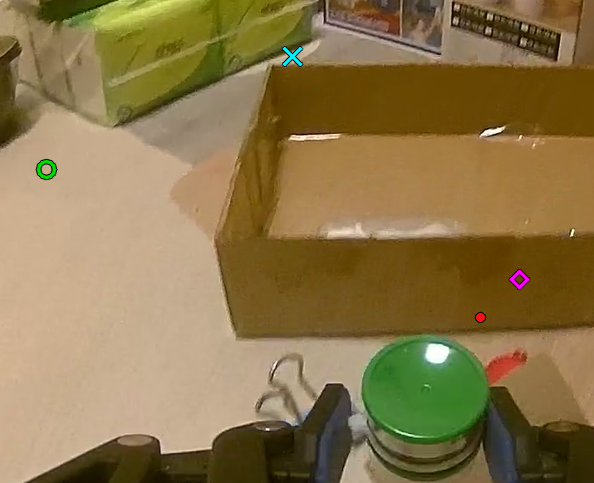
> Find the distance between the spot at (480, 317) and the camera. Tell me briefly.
Somewhere near 0.301m.
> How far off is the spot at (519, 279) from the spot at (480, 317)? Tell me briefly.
Best guess: 0.031m.
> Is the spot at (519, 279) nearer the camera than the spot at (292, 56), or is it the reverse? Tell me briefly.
The spot at (519, 279) is closer.
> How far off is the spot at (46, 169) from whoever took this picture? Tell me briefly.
The camera is 0.487m from the spot at (46, 169).
